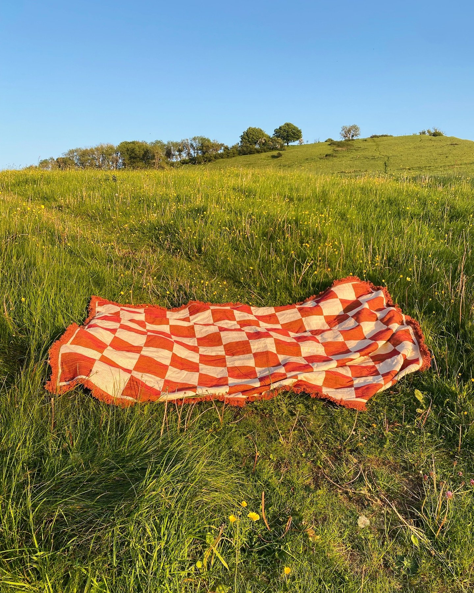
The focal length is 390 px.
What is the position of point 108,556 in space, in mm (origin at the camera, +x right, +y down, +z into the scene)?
(-515, 1039, 1544)

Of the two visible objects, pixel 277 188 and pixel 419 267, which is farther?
pixel 277 188

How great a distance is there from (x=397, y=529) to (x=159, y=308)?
2.90 metres

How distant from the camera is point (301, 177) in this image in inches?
384

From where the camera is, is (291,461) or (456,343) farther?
(456,343)

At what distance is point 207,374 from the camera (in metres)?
3.18

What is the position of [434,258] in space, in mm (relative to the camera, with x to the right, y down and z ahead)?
(2333, -445, 4562)

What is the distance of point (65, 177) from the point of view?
10.4m

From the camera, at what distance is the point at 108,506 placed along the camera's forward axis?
5.65ft

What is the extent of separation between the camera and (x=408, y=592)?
1.77 m

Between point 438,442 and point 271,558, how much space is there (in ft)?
4.90

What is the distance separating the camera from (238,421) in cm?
272

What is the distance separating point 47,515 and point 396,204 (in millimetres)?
6891

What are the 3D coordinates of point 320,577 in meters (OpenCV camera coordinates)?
(0.38, 1.27, 1.75)

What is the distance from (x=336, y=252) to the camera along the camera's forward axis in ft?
15.8

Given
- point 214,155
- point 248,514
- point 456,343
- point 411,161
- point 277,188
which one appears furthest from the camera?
point 214,155

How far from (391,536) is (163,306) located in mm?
3077

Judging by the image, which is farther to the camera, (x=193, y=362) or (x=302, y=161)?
(x=302, y=161)

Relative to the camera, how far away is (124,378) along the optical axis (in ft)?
9.30

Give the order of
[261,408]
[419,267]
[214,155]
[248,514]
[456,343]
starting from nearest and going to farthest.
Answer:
[248,514] < [261,408] < [456,343] < [419,267] < [214,155]

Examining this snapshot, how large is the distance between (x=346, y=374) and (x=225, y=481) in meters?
1.61

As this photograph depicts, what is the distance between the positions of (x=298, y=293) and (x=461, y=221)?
3406 millimetres

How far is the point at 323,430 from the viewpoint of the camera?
109 inches
